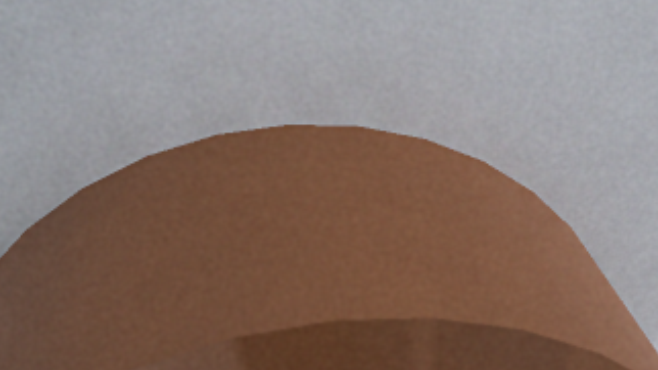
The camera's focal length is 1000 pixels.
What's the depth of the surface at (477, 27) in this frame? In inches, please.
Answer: 5 in.
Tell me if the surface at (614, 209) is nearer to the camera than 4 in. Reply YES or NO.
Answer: NO
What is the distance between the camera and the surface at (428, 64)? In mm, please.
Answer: It's roughly 137 mm from the lens.
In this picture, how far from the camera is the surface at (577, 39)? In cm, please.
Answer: About 14 cm from the camera.
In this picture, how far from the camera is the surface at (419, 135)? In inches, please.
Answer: Somewhere near 6 in.
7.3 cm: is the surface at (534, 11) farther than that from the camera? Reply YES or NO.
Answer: YES
